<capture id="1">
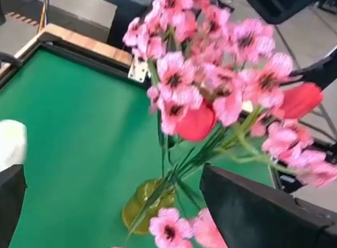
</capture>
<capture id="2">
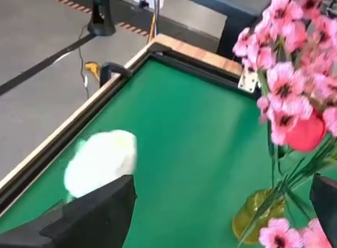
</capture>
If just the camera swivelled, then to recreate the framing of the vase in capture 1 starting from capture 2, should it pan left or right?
right

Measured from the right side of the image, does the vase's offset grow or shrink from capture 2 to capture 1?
grow

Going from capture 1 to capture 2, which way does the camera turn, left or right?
left

